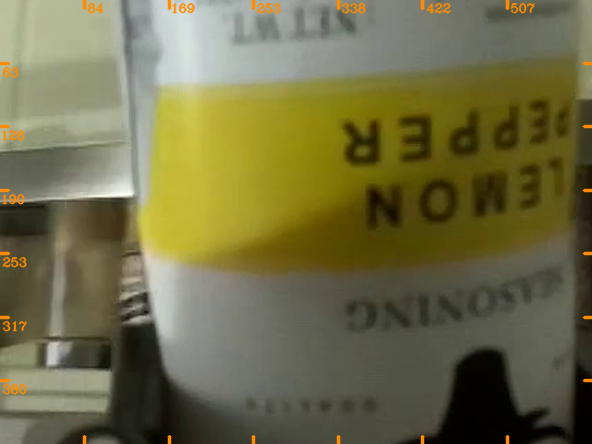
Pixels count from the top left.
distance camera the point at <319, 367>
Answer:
0.130m
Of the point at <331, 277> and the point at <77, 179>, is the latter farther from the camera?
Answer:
yes
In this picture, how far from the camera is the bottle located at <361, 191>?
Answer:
0.127m
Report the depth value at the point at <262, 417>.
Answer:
0.132m
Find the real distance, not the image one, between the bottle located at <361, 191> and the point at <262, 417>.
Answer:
0.032m
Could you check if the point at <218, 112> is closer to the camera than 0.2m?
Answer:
yes
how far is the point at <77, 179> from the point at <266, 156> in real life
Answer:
0.333m
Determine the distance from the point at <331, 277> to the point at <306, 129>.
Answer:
0.019m
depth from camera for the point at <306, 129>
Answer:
0.126m
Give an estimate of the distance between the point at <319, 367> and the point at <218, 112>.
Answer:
0.035m
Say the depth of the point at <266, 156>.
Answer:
0.127m
